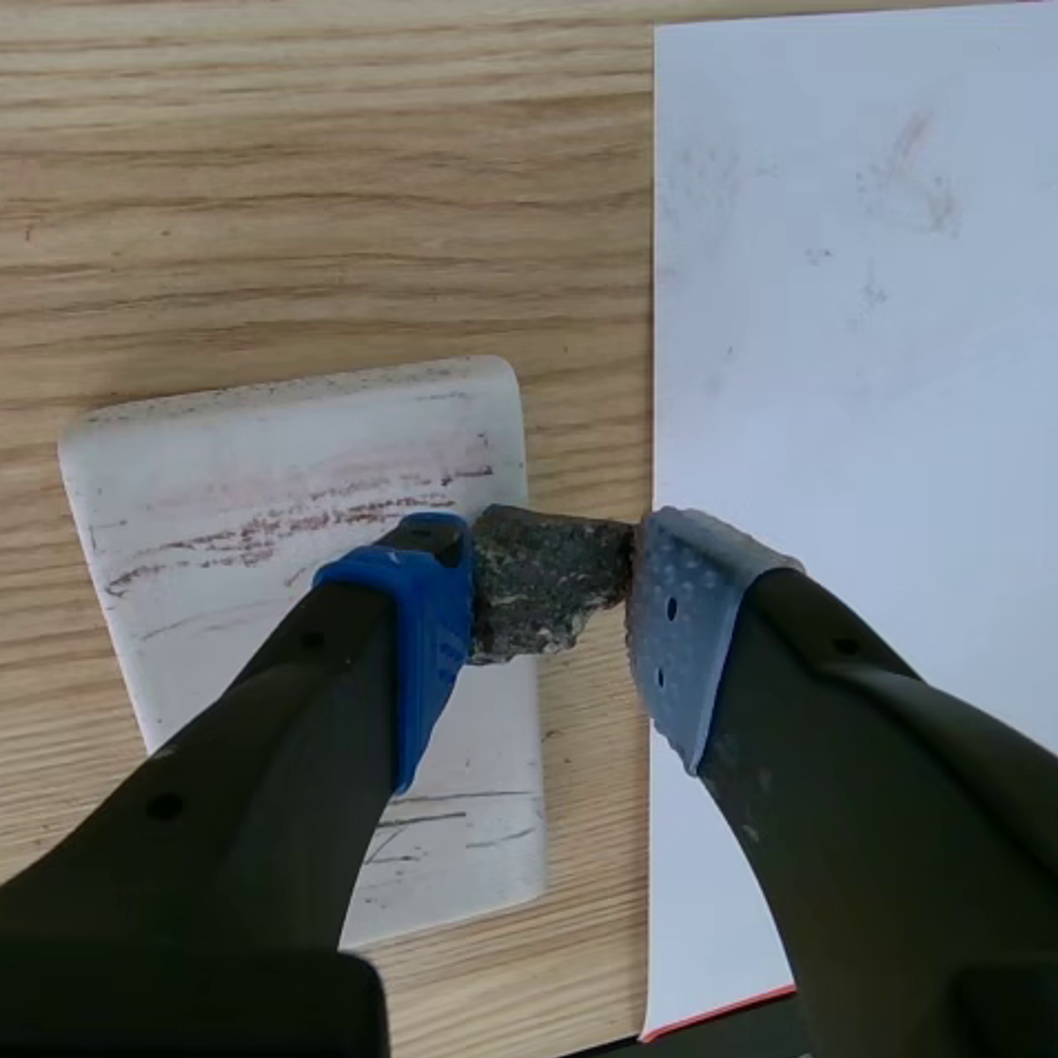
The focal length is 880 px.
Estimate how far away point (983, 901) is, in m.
0.069
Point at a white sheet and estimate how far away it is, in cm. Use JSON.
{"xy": [917, 222], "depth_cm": 13.1}
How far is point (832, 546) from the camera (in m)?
0.153
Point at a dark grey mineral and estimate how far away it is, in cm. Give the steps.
Location: (546, 566)
Edges: (474, 585), (625, 587)
Apparent size = sqrt((625 - 474)**2 + (587 - 585)**2) = 151 px
Actual size ~ 2.3 cm
Depth = focal length * actual size / apparent size = 880 * 2.3 / 151 = 13.4 cm
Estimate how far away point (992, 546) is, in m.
0.162
